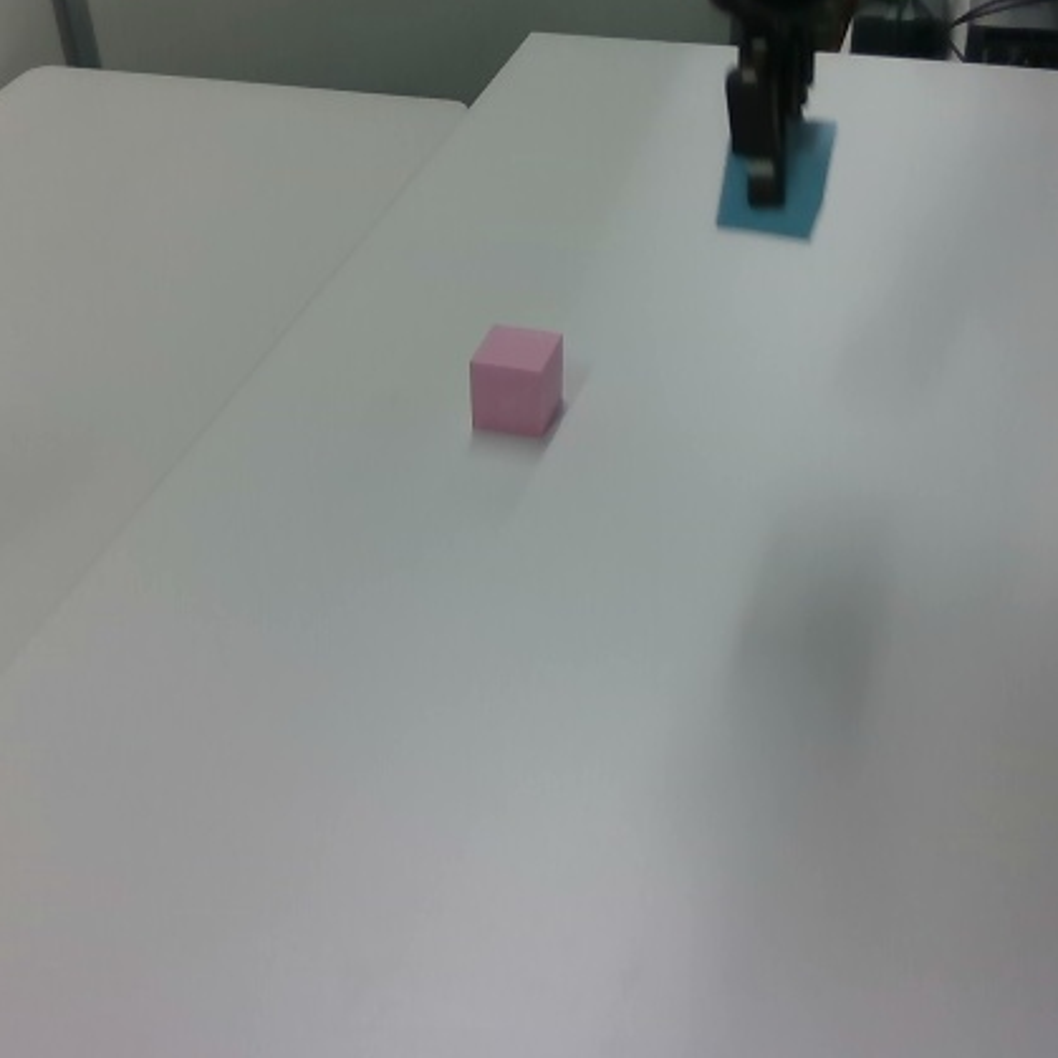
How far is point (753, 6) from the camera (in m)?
0.895
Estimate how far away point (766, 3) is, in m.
0.892
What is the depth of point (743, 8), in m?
0.900
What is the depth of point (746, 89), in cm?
89.5
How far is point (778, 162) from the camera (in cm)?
95.0
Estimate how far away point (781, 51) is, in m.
0.916
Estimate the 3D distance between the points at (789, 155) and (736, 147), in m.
0.097
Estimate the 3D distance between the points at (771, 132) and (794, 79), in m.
0.044
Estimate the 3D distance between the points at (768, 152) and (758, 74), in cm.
5.1
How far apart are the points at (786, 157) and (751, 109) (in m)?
0.110
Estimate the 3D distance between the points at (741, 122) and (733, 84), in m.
0.025
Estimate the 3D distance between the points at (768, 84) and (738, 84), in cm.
1.7
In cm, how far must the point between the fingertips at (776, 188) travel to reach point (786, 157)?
2.8
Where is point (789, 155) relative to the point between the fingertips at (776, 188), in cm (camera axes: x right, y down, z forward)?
1.1, -2.4, 1.3
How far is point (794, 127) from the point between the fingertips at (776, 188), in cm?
4.1
